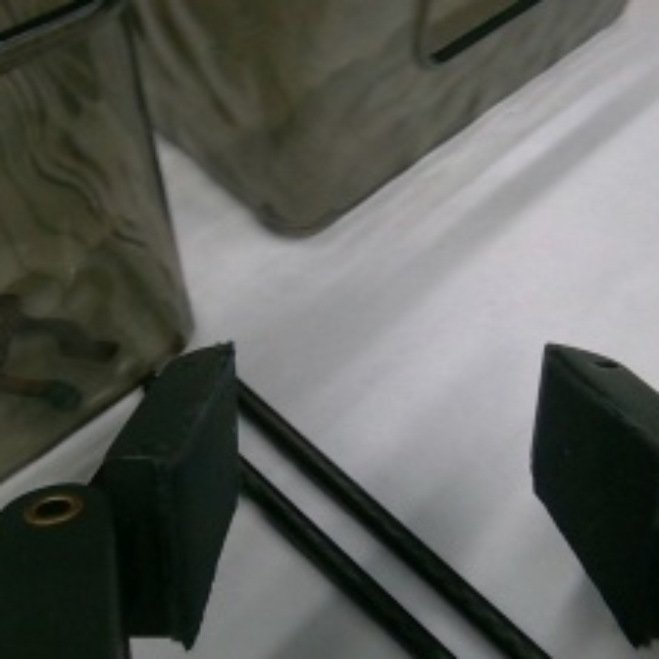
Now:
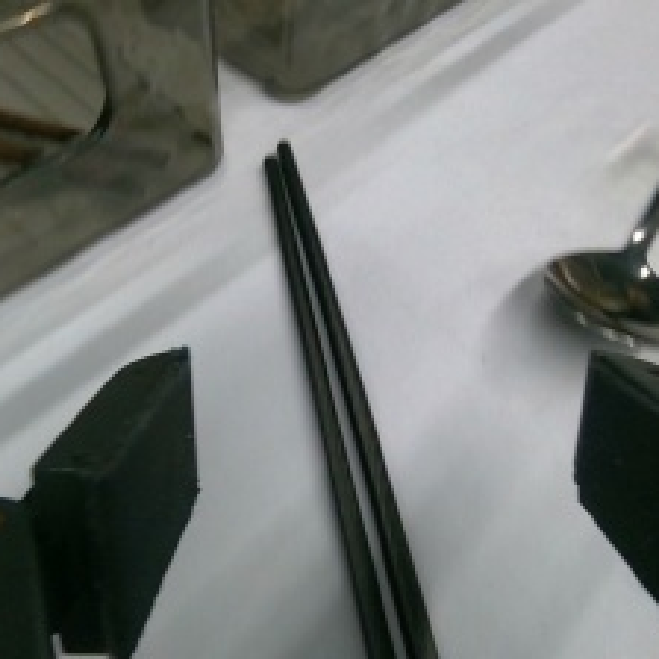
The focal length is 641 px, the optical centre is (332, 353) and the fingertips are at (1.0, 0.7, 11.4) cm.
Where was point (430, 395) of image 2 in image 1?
out of view
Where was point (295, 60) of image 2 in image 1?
[299, 193]
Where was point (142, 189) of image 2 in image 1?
[76, 403]
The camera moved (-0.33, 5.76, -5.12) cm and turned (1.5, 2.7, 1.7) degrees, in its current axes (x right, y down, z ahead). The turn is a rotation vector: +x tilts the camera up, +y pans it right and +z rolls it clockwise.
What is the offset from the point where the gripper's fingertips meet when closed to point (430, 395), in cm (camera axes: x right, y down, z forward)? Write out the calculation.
In image 1: out of view, so can't triangulate
Estimated depth ≈ 15.5 cm
Right of the camera = (x - centre x) · depth / focal length = (430 - 332) · 15.5 / 641 = 2.4 cm
Down from the camera = (y - centre y) · depth / focal length = (395 - 353) · 15.5 / 641 = 1.0 cm
From the fingertips = (right, down, depth) - fingertips = (2.4, 1.0, 15.5) - (1.0, 0.7, 11.4) = (1.4, 0.3, 4.1) cm
Between the fingers? no
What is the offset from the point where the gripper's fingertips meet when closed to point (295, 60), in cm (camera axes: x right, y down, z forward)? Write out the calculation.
In image 1: (299, 193)
Lens distortion: small
With the camera's turn undone = (299, 193) rotated by (-1.5, -2.7, -1.7) degrees = (264, 212)
Shift in y = 212 - 60 = 152 px
Pixels from centre = 212 - 353 = -141 px
Depth = (focal length · move down - pixels from centre · move ahead) / shift = (641 · 5.76 - (-141) · (-5.12)) / 152 = (3692.16 - 721.92) / 152 = 2970.24 / 152 = 19.5 cm
Right of the camera = (x - centre x) · depth / focal length = (295 - 332) · 19.5 / 641 = -1.1 cm
Down from the camera = (y - centre y) · depth / focal length = (60 - 353) · 19.5 / 641 = -8.9 cm
From the fingertips = (right, down, depth) - fingertips = (-1.1, -8.9, 19.5) - (1.0, 0.7, 11.4) = (-2.1, -9.6, 8.1) cm
Between the fingers? no
